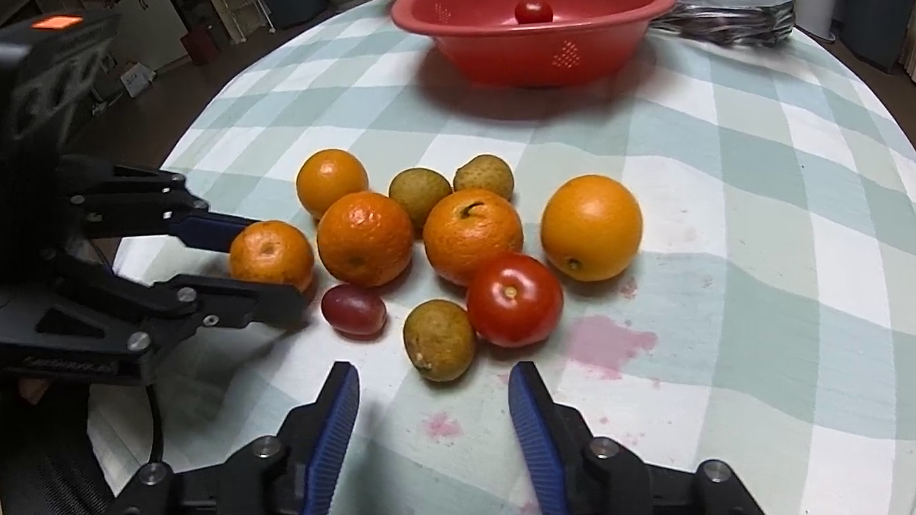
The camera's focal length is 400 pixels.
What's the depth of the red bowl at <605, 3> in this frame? 9.5 inches
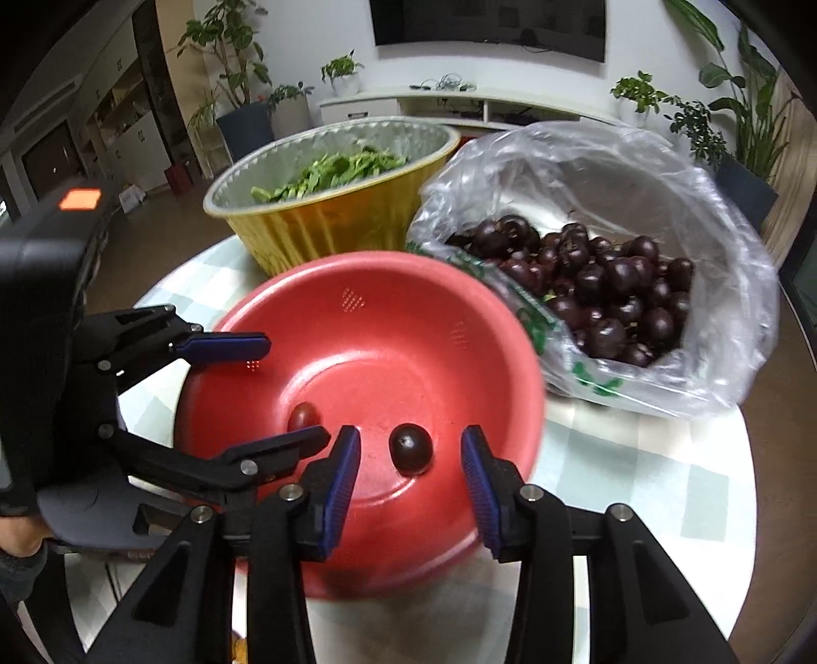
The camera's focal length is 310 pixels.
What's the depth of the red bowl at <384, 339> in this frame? 8.4 inches
